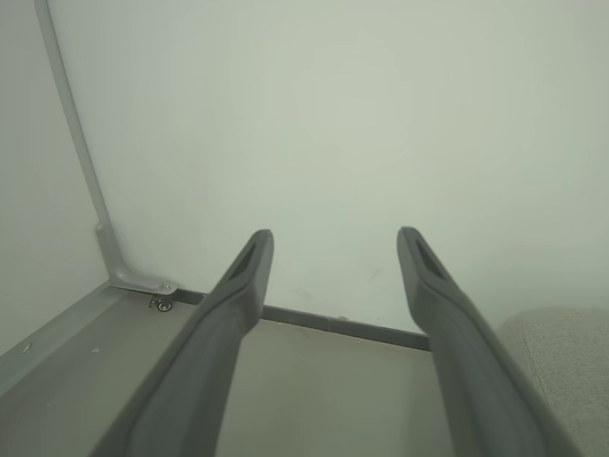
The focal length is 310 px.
Question: Of the surface at (392, 277) and the surface at (427, 206), which is a longer way from the camera?
Answer: surface at (392, 277)

Question: How far is the surface at (496, 41) from where the picture was taken? In inches, please.
Answer: 19.7

Question: Which is more close to camera, the surface at (603, 35) or the surface at (582, 360)?
Answer: surface at (582, 360)

Question: Please estimate how far the surface at (496, 41) lies from the surface at (392, 277). In inches, please.
Answer: 19.3

